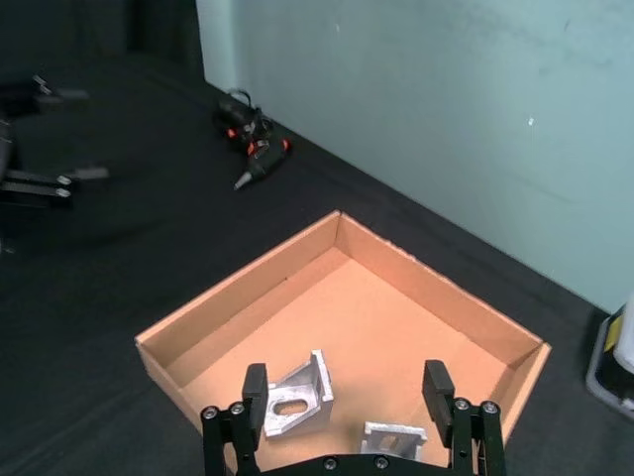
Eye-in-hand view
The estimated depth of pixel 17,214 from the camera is 14.1 in.
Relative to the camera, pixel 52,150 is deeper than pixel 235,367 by 6.7 in.
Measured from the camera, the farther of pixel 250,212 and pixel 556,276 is pixel 556,276.
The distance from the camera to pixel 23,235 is 13.5 in.
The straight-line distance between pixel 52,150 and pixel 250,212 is 9.8 in.
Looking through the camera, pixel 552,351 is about 12.7 in away.
